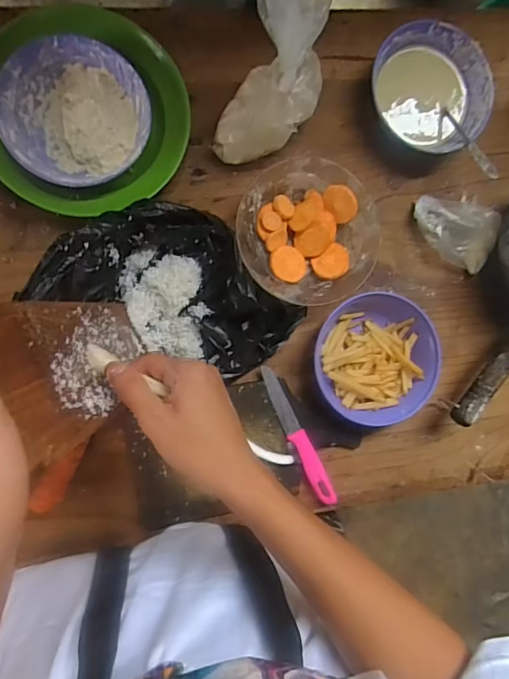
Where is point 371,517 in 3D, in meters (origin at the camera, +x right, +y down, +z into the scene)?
(0.388, 0.594, 1.605)

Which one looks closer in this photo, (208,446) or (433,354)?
(208,446)

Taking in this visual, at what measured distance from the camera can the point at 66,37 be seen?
50.0cm

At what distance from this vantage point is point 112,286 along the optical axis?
20.42 inches

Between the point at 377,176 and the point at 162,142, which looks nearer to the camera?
the point at 162,142

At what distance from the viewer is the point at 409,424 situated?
24.36 inches

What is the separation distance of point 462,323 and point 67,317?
501 millimetres

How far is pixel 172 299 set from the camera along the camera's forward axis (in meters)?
0.53

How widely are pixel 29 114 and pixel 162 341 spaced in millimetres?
285

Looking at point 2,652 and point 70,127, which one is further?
point 70,127

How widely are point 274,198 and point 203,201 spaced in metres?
0.08

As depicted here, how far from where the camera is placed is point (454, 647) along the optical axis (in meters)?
0.33

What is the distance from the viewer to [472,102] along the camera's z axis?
0.62 m

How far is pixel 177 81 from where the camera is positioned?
0.52 metres

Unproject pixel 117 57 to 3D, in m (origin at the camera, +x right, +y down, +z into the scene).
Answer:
(-0.145, -0.298, 0.510)

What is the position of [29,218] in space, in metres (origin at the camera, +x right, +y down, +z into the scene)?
(-0.246, -0.133, 0.528)

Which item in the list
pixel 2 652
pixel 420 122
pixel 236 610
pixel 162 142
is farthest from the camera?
pixel 420 122

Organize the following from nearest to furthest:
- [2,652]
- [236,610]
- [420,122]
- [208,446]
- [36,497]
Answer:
[208,446]
[236,610]
[2,652]
[36,497]
[420,122]

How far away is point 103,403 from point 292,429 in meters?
0.27

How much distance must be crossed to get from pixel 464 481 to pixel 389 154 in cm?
43.5

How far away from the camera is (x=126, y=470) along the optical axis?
21.29 inches

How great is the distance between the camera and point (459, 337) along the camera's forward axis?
641 millimetres

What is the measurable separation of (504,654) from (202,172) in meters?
0.53
